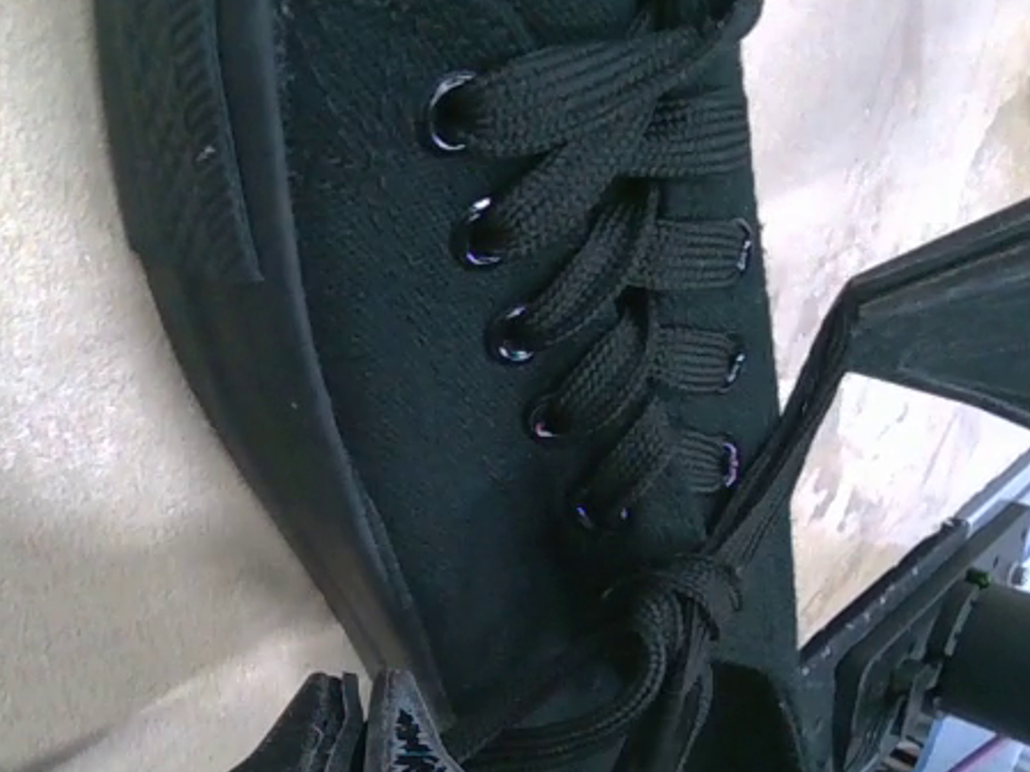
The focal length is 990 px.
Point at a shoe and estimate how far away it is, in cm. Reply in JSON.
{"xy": [433, 166], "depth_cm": 11.0}
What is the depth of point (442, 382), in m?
0.125
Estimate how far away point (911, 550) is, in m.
0.427
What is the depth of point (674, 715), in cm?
14.8
